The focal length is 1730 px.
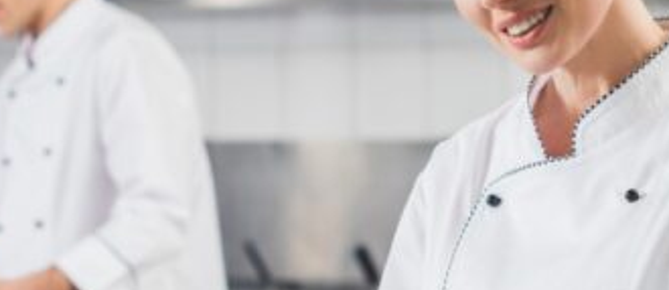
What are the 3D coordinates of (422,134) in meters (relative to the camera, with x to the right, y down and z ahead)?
(0.26, -0.03, 5.23)

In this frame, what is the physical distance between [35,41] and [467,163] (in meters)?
1.68

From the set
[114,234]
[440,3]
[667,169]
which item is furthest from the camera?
[440,3]

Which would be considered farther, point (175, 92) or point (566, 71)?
point (175, 92)

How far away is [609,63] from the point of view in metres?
1.90

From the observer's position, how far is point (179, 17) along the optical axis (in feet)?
17.7

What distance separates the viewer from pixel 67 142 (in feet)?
11.4

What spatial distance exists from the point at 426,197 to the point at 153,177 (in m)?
1.31

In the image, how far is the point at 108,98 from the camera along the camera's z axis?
3422 millimetres

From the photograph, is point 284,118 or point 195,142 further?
point 284,118

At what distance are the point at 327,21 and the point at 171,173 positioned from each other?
1.99 metres

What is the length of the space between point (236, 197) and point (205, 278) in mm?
1844

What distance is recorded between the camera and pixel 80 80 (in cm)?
345

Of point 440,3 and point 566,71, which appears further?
point 440,3

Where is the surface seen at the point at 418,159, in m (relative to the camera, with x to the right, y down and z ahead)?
(0.25, 0.04, 5.23)

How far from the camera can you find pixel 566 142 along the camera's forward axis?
1.98 m

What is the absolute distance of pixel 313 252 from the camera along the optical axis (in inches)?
209

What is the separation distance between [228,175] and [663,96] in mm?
3580

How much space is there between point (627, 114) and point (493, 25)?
0.62 feet

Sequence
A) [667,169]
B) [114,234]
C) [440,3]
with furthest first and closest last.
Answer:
[440,3], [114,234], [667,169]

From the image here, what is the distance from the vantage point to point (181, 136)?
3.43 m

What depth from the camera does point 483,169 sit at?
2.06 metres

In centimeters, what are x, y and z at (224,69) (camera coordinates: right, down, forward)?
(-34, -23, 535)
